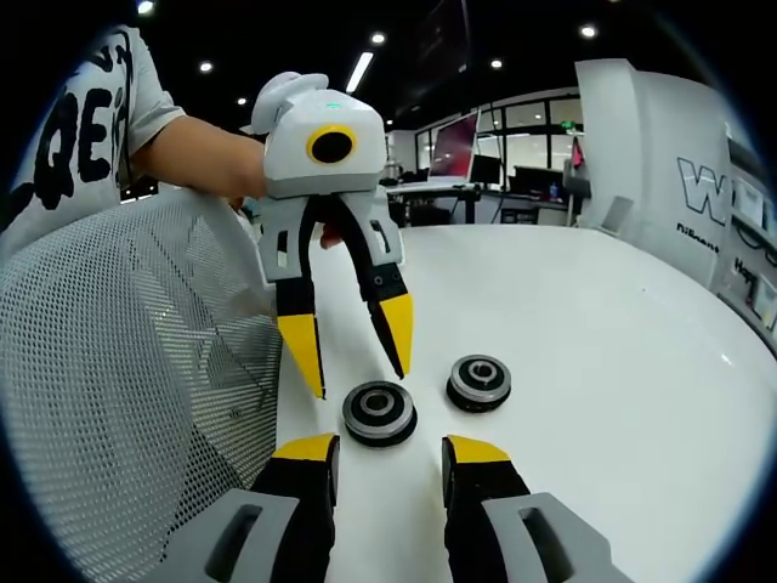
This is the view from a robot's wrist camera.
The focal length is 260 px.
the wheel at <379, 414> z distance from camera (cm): 13.5
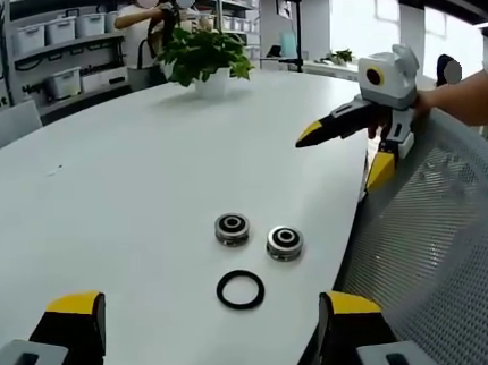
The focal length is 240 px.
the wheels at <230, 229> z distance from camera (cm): 27.7
